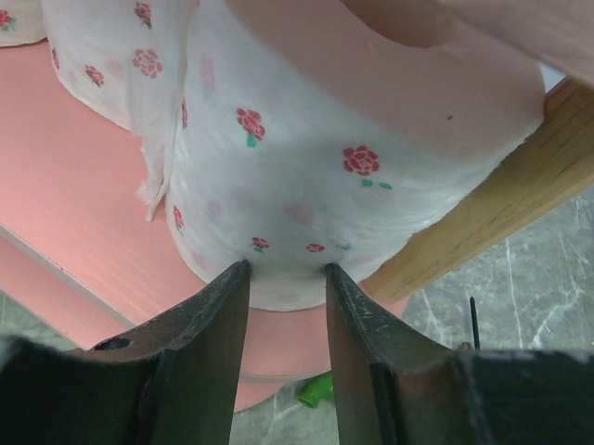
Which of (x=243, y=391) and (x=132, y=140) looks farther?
(x=243, y=391)

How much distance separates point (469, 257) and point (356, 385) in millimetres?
107

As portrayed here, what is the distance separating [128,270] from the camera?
0.16 metres

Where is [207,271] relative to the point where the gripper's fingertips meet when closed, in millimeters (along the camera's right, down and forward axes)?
(-33, 1, 14)

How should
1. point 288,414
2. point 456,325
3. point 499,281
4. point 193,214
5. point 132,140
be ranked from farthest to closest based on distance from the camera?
point 499,281
point 456,325
point 288,414
point 132,140
point 193,214

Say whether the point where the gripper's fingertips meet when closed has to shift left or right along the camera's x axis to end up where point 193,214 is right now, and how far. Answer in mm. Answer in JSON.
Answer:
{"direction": "left", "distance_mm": 34}

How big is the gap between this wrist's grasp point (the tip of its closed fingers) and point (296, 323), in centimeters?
3.9

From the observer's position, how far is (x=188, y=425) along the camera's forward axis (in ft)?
0.24

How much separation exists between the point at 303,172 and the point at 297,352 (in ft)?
0.32

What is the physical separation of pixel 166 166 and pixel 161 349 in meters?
0.12

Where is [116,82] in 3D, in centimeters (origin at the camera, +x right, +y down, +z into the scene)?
(-7.3, -5.7, 16.3)

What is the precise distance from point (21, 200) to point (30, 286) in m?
0.17

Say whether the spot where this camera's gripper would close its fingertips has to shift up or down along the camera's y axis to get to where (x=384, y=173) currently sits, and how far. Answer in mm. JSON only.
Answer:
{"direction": "up", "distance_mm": 31}

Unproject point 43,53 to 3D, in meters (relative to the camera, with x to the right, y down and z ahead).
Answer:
(-0.126, -0.084, 0.199)

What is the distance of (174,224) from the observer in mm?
168

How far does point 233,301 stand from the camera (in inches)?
4.44

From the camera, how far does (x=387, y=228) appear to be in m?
0.12

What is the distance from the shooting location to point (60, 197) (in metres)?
0.17

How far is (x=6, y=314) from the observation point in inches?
12.15

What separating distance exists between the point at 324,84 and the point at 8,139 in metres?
0.15

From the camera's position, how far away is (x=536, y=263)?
22.02 inches

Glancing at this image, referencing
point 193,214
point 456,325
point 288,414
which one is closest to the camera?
point 193,214

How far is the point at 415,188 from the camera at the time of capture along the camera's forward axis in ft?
0.34

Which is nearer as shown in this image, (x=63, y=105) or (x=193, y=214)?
(x=193, y=214)

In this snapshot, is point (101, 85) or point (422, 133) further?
point (101, 85)

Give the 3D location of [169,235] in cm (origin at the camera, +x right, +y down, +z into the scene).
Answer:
(-5.6, 0.6, 17.6)

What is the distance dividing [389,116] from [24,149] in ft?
0.53
